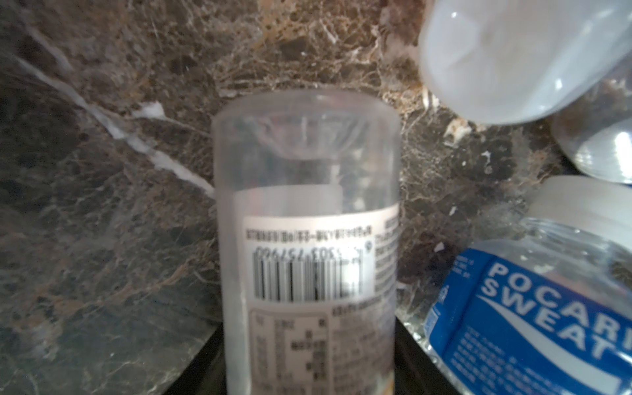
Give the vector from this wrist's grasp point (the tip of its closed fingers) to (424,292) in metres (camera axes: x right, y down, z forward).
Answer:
(0.065, 0.002, 0.029)

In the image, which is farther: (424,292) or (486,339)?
(424,292)

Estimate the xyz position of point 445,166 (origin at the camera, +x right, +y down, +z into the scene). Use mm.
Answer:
(72, -12, 117)

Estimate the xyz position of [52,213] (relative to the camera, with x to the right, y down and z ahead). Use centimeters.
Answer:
(-10.3, 0.9, 8.9)

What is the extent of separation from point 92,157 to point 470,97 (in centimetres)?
14.4

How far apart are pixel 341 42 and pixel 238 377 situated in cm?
12.3

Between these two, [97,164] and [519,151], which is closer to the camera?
[97,164]

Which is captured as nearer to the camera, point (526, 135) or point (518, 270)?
point (518, 270)

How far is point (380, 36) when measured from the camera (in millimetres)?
104

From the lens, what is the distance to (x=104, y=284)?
9.5 centimetres

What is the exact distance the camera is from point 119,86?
0.09 metres

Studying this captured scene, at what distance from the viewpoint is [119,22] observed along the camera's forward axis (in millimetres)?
86

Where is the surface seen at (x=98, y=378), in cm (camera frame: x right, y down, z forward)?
(-9.4, 7.8, 9.8)

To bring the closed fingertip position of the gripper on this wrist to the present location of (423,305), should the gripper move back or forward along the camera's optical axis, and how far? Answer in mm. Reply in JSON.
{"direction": "forward", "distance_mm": 30}

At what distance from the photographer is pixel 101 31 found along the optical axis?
0.09 meters

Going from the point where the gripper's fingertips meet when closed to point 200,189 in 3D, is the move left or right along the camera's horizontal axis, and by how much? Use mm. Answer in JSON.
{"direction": "left", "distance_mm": 47}

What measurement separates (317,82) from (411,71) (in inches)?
1.90

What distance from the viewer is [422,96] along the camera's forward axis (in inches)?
4.37

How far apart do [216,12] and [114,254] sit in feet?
0.34

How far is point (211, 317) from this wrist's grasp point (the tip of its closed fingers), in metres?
0.05

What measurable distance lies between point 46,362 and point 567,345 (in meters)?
0.20

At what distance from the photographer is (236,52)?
0.309ft

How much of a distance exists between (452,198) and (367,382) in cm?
9.7

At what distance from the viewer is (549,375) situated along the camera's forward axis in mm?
69

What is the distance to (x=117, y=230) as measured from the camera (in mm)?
93
